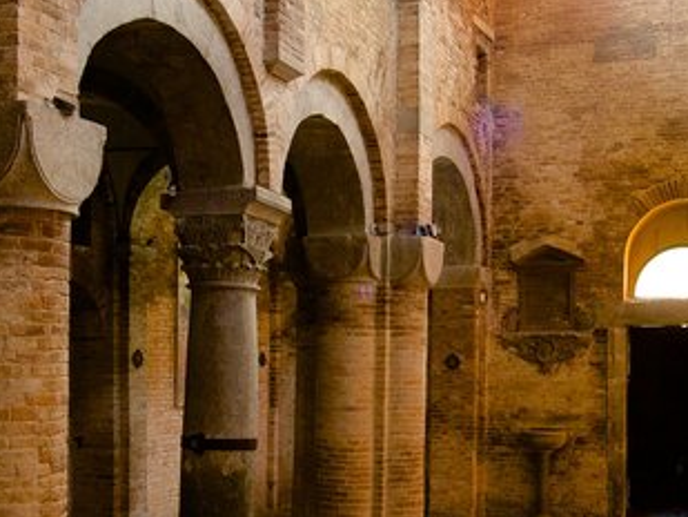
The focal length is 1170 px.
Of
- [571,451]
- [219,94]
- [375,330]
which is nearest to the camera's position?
[219,94]

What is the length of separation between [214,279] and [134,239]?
4.82m

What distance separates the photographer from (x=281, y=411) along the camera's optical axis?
54.5ft

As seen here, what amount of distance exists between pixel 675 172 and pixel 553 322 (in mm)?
2549

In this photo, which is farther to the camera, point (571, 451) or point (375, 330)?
point (571, 451)

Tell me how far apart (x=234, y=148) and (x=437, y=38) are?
200 inches

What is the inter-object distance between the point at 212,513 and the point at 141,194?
555cm

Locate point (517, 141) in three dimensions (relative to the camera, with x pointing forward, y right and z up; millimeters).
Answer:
(16600, 2393, 1578)

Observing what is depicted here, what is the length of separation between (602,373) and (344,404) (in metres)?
5.64

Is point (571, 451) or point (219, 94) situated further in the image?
point (571, 451)

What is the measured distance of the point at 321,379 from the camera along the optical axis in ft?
38.4

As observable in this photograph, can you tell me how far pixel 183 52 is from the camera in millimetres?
8406

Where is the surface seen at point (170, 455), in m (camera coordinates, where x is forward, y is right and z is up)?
(14.50, -2.19, -2.49)

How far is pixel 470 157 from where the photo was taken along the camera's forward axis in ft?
51.7

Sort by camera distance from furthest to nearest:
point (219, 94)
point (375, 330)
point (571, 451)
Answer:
point (571, 451) > point (375, 330) > point (219, 94)

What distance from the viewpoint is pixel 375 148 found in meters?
11.8

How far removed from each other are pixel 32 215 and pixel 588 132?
11479 mm

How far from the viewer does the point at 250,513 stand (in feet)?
30.5

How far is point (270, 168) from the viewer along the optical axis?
9304 mm

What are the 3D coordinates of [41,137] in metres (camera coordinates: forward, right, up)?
(5.82, -1.50, 0.59)

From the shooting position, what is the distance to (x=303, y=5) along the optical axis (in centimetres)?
975

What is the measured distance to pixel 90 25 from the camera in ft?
22.9
